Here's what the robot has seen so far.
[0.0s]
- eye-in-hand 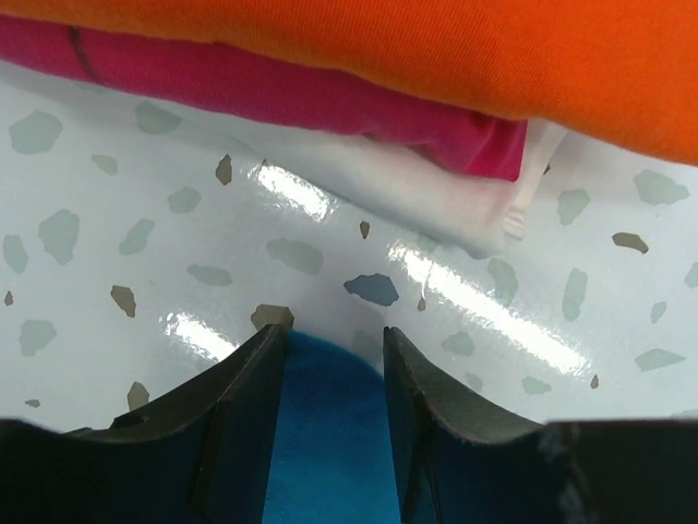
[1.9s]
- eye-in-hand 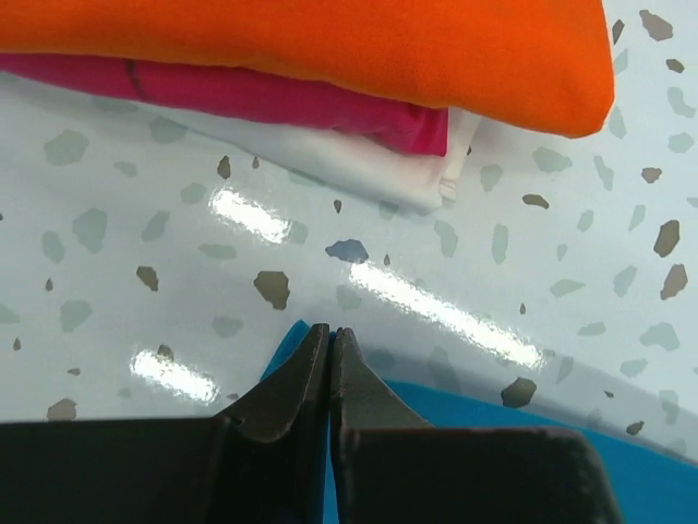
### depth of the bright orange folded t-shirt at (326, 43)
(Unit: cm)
11.7

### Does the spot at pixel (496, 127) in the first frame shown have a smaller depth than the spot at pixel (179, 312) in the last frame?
Yes

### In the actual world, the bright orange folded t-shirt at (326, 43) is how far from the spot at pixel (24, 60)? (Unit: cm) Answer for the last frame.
9.7

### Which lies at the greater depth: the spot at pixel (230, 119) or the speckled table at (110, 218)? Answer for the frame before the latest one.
speckled table at (110, 218)

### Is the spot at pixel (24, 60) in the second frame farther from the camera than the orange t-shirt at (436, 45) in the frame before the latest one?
Yes

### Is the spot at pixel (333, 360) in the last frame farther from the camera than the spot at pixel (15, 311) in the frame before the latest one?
No

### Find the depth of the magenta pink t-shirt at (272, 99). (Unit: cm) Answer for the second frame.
14.4

